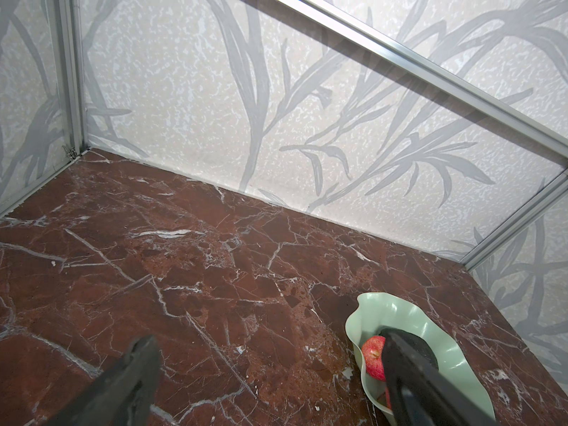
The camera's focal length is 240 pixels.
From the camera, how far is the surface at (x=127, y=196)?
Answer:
0.449 m
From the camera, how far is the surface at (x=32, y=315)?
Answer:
0.261 m
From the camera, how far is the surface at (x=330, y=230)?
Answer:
0.651 m
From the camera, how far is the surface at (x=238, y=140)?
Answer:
0.573 m
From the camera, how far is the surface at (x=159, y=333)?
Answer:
0.305 m
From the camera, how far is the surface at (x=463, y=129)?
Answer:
0.615 m
